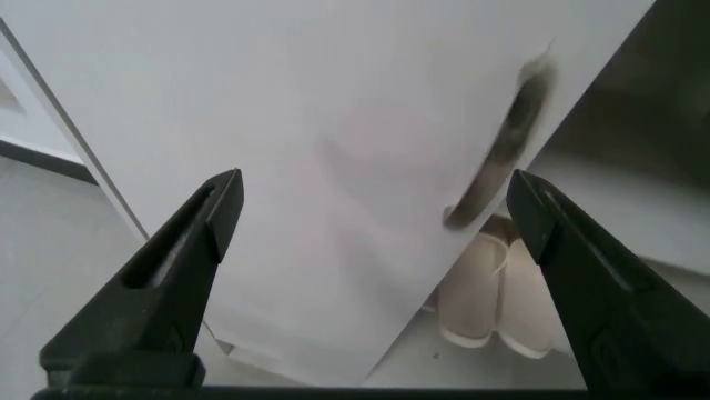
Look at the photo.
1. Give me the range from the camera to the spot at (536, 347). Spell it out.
forty-three centimetres
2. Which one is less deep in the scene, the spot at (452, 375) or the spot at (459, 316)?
the spot at (459, 316)
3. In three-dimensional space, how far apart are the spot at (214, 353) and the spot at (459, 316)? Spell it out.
fifty-two centimetres
